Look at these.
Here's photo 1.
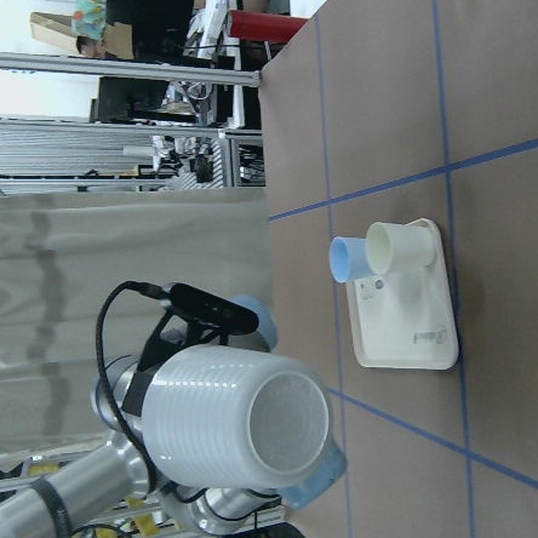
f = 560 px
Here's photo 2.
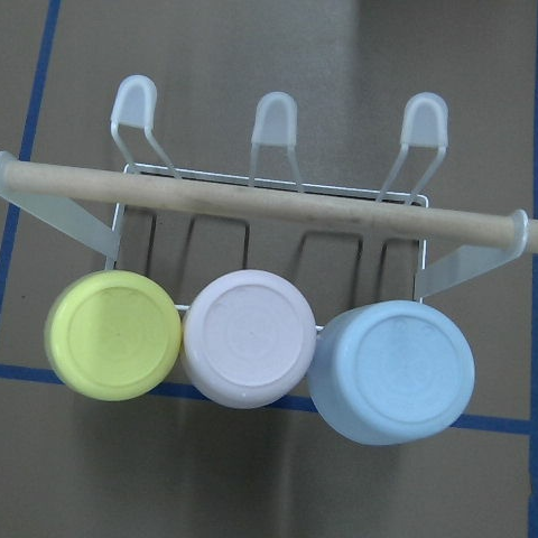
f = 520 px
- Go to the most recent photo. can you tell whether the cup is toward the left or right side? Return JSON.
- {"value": "right"}
